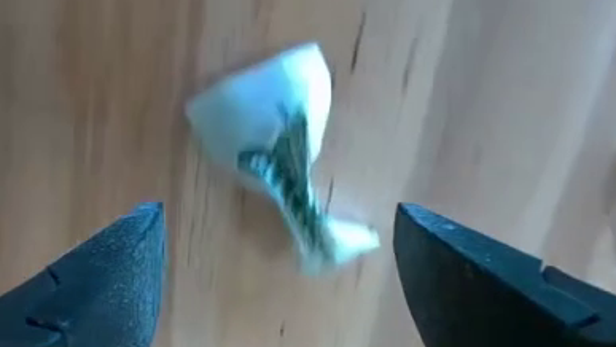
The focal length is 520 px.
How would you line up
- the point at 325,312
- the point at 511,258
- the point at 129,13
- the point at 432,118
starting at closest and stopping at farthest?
1. the point at 511,258
2. the point at 129,13
3. the point at 432,118
4. the point at 325,312

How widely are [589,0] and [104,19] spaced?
114 mm

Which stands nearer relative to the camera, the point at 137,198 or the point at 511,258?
the point at 511,258

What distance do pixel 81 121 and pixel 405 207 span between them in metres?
0.075

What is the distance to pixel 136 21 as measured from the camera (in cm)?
10.9

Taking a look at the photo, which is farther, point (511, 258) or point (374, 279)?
point (374, 279)

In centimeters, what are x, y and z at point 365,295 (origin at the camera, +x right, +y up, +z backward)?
(1.6, -3.5, -15.7)

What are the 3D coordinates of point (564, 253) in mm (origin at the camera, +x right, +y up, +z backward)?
(74, -23, -165)

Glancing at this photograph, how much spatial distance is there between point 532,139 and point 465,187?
0.069 feet

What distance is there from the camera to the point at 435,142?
13.9cm

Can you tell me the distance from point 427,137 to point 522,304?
2.79 inches

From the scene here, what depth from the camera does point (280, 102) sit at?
0.117 metres

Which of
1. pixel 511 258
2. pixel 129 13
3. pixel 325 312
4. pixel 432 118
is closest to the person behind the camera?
pixel 511 258

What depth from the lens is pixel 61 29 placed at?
0.107 m

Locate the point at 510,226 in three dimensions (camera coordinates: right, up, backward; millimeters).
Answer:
(56, -15, -156)

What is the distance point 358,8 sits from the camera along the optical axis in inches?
4.70

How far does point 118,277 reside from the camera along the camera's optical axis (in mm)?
74

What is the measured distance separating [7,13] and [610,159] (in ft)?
0.518

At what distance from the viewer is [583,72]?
139mm

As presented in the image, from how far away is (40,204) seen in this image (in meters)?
0.123

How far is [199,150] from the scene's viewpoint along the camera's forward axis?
12.6 cm

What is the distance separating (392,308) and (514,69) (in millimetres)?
75
